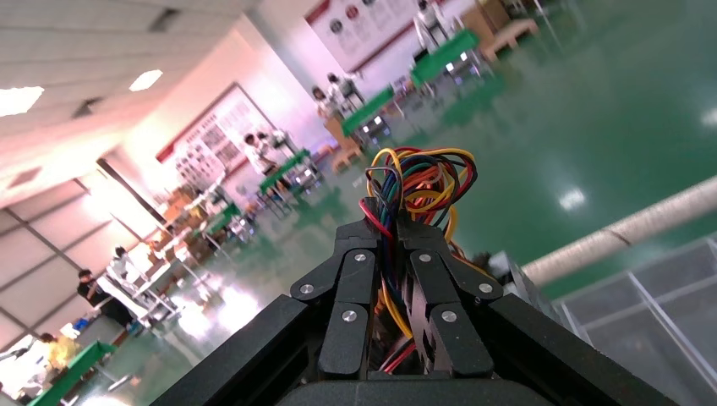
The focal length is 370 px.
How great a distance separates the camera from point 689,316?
37.1cm

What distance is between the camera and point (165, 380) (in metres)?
3.25

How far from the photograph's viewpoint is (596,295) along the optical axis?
1.376 feet

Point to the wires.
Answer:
(418, 182)

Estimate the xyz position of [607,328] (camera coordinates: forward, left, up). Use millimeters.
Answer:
(415, -279, -138)

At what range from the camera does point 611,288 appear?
41.2cm

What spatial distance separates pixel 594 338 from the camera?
1.371 ft

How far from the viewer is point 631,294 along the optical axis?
406mm

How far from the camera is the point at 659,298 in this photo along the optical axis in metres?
0.40

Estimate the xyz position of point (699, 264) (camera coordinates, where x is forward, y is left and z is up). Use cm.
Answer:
(37.6, -34.8, -5.9)

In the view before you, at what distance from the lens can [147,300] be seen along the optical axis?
4910 mm
